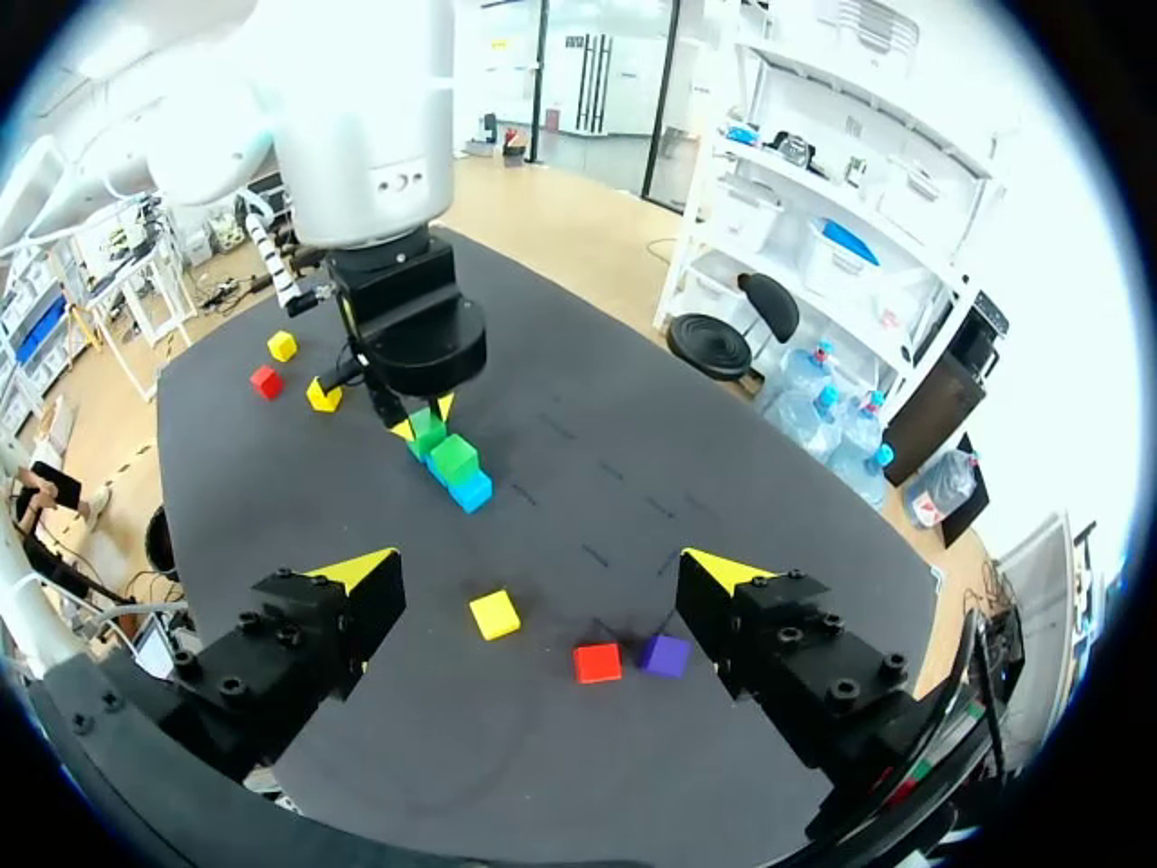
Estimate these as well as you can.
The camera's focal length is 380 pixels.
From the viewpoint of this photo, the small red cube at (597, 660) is 245 millimetres away.
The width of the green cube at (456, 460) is 37 millimetres.
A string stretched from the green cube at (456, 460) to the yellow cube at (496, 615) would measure 133 millimetres.
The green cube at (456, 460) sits 316 millimetres from the camera.
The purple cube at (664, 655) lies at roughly 249 millimetres from the camera.
